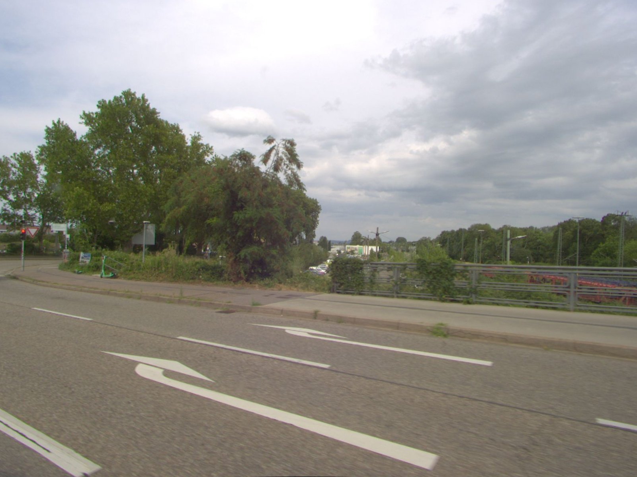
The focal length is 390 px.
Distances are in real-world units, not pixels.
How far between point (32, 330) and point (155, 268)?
1281 cm

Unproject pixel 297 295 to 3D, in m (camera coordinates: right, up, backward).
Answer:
(-0.68, -1.77, -12.44)

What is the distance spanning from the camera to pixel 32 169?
6115cm

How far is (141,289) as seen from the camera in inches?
513

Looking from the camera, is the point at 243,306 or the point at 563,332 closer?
the point at 563,332

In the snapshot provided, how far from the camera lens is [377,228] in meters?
40.5

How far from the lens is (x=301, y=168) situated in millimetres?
17723

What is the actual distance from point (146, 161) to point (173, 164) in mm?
8796

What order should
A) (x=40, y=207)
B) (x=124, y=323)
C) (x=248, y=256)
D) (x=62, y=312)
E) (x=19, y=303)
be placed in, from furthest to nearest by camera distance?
(x=40, y=207) → (x=248, y=256) → (x=19, y=303) → (x=62, y=312) → (x=124, y=323)

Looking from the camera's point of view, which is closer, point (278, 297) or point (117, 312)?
point (117, 312)

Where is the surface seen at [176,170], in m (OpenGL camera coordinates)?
(-19.17, 8.86, -51.91)

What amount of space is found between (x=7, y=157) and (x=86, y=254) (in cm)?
4599

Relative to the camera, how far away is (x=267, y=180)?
616 inches

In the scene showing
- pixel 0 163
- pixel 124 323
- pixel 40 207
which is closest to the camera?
pixel 124 323

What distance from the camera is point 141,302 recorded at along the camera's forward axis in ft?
38.8

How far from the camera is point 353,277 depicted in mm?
12541

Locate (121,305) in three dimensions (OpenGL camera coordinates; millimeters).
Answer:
(-5637, -1853, -10852)

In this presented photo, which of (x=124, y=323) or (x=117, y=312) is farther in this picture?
(x=117, y=312)

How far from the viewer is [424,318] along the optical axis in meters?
8.69

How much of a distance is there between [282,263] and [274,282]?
94 cm

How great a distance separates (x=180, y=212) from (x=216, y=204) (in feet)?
5.23

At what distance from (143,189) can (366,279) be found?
1562 inches

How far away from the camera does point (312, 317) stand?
924 centimetres
